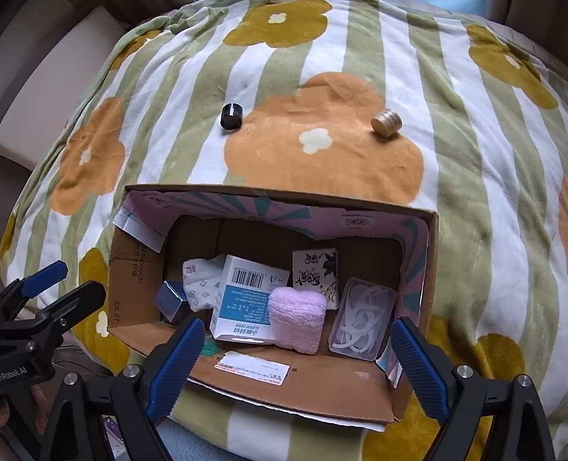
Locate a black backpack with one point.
no black backpack in this image
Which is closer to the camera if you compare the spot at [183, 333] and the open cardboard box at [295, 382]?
the spot at [183, 333]
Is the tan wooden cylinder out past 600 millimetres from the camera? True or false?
false
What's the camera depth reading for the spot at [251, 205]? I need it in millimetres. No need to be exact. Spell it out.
two hundred nine millimetres
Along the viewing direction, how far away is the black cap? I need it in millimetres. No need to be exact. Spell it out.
three hundred sixteen millimetres
